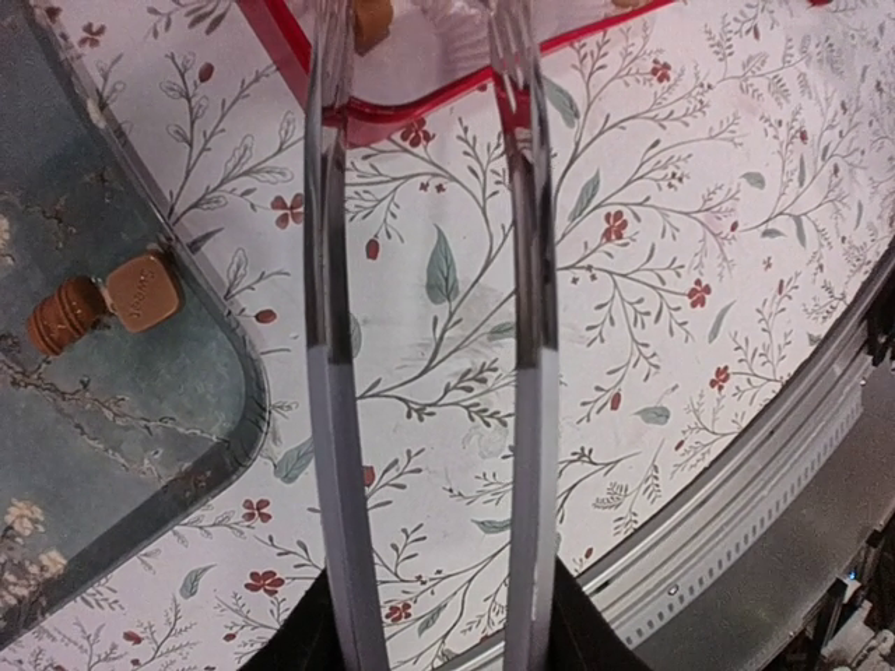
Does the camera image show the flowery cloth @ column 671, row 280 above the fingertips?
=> yes
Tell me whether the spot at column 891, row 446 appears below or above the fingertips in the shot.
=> above
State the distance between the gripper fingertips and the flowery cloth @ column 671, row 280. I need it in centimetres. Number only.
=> 20
